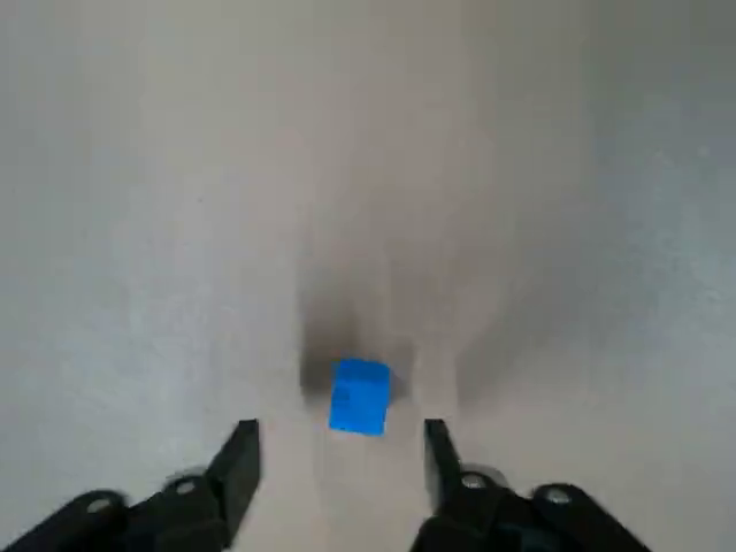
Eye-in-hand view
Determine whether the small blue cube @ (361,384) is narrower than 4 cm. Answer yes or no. Yes.
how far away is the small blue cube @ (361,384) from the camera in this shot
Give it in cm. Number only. 15.3
